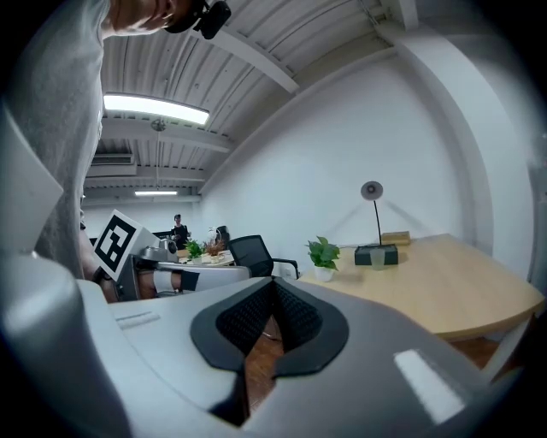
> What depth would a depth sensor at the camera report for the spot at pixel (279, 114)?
It's about 1.55 m away.
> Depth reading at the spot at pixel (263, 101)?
I'd estimate 1.63 m.
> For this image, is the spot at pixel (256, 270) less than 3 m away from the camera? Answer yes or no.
yes
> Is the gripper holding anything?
No, nothing can be seen between its fingers.
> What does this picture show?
A fisheye view of an office-like room with white walls, seen over a gripper, with a wooden table, a black chair and a person close by on the left.
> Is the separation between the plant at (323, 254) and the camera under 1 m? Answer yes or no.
yes
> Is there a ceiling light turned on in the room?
Yes, there is.
